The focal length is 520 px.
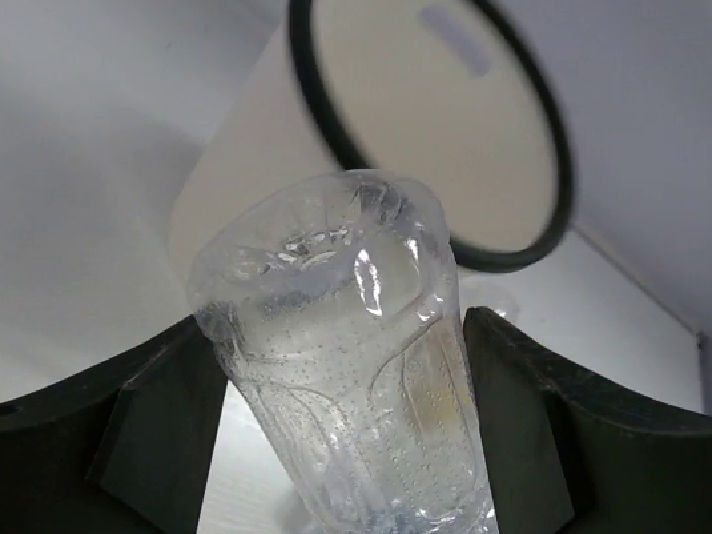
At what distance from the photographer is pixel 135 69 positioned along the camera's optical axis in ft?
1.445

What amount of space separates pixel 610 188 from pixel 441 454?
27.66 inches

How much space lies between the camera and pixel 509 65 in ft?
1.086

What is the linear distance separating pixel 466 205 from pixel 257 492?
25.7 centimetres

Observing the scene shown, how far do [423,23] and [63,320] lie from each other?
1.002 feet

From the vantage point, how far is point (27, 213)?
0.358 metres

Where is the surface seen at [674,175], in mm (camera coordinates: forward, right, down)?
(693, 435, -125)

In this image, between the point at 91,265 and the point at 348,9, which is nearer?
the point at 348,9

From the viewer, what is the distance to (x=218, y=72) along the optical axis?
0.490 metres

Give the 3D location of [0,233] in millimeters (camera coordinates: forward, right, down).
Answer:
(346, -234, -22)

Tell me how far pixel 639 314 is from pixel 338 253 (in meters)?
0.841

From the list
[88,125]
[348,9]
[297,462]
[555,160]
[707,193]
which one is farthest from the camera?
[707,193]

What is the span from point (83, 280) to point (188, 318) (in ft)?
0.910

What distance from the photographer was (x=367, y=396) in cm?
14.1

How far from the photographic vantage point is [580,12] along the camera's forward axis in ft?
1.828

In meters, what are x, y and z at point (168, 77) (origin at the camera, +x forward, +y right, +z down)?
(0.456, -0.165, -0.166)

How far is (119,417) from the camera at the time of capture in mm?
83

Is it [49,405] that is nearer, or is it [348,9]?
[49,405]

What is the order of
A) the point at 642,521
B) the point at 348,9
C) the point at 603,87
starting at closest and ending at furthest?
the point at 642,521
the point at 348,9
the point at 603,87

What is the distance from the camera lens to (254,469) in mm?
392

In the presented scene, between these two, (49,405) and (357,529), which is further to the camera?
(357,529)

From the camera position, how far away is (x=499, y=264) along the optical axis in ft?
0.802

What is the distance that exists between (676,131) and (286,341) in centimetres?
68.7
